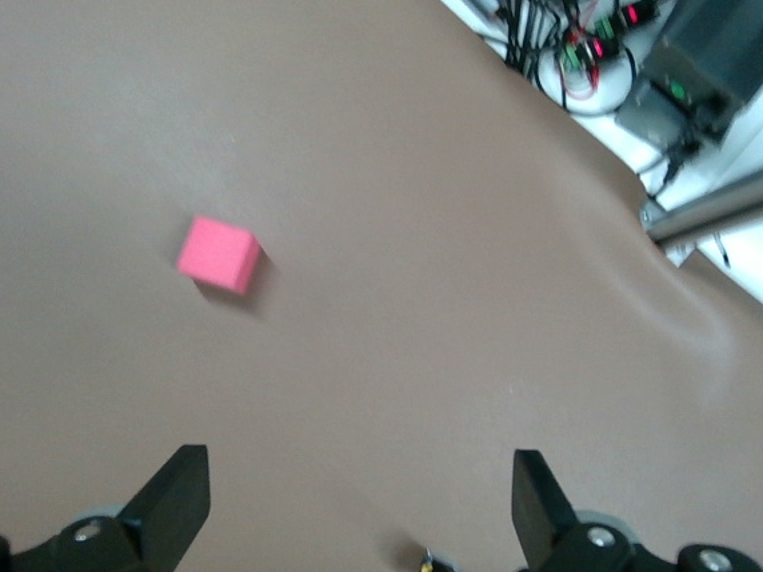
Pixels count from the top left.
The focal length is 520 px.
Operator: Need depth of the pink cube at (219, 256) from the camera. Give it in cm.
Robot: 51.4 centimeters.
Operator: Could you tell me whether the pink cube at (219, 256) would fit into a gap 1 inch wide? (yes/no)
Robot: No.
